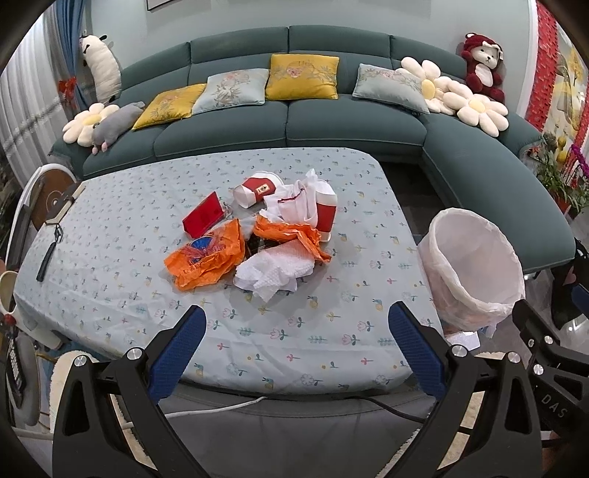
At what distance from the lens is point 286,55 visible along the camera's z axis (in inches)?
42.37

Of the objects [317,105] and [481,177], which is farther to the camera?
[317,105]

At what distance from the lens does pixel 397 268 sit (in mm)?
347

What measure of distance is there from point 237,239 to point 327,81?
1.135 m

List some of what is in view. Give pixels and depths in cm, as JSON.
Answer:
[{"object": "floral cloth", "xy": [147, 205], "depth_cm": 48.6}, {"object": "teal sofa", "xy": [294, 121], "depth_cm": 93.8}, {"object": "white liner", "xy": [475, 265], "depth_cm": 43.0}, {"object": "red box", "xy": [203, 217], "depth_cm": 41.2}]

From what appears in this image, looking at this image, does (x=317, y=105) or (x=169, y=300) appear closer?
(x=169, y=300)

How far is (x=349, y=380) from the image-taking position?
0.796 feet

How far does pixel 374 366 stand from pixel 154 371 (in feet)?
0.894

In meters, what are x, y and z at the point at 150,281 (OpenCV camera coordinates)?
(-0.261, 0.077, 0.342)

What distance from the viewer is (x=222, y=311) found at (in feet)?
1.017

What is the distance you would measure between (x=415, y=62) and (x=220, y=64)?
4.363 feet

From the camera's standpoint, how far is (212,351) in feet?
0.886

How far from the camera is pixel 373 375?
24.3cm

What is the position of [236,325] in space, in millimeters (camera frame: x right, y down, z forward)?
(-84, 122, 297)

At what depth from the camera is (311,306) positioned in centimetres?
31.4

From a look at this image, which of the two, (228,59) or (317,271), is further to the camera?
(228,59)

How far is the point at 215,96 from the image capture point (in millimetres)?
999

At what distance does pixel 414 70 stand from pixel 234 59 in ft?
3.990
